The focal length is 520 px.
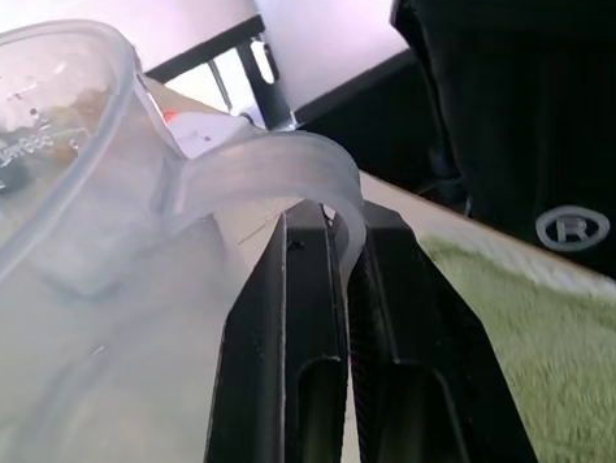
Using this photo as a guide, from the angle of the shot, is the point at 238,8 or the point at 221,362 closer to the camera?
the point at 221,362

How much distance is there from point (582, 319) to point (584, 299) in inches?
0.51

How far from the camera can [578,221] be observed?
37.2 centimetres

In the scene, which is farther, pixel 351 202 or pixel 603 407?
pixel 603 407

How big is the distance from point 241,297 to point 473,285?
0.167m

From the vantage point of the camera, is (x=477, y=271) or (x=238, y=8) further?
(x=238, y=8)

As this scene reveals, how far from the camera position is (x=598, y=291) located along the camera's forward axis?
0.641 feet

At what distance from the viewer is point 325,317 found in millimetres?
64

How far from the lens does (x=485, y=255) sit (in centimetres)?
22.8

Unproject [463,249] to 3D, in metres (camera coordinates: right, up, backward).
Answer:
(0.069, -0.008, -0.230)

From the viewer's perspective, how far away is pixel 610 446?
0.473 feet

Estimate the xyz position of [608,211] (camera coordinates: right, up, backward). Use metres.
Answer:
(0.209, 0.014, -0.363)

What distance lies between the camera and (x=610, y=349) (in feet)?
0.533

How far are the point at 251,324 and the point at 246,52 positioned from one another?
2.767 feet

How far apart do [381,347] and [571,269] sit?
0.179m

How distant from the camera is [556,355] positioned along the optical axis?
169mm

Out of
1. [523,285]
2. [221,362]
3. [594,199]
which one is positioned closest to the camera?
[221,362]

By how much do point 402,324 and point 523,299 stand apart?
16.5cm

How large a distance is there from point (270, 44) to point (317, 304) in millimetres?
868

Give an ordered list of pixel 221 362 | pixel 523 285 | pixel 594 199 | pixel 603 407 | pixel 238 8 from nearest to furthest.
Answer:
pixel 221 362 < pixel 603 407 < pixel 523 285 < pixel 594 199 < pixel 238 8

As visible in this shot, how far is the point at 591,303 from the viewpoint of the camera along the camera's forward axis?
19.5cm

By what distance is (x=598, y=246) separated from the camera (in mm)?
387

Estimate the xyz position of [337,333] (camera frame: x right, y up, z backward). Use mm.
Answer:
(4, -12, -63)
